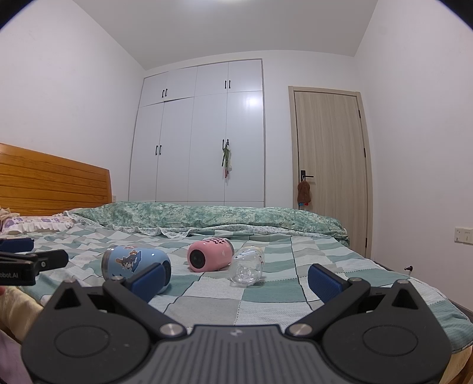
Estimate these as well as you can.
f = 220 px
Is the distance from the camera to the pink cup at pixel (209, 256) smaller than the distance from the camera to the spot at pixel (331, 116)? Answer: Yes.
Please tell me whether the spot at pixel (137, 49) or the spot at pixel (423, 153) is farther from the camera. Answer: That's the spot at pixel (137, 49).
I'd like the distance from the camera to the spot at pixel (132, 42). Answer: Around 1.97 metres.
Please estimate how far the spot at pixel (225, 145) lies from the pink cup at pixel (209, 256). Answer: The distance is about 2.07 metres.
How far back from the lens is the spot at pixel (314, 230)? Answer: I'd say 1.07 metres.
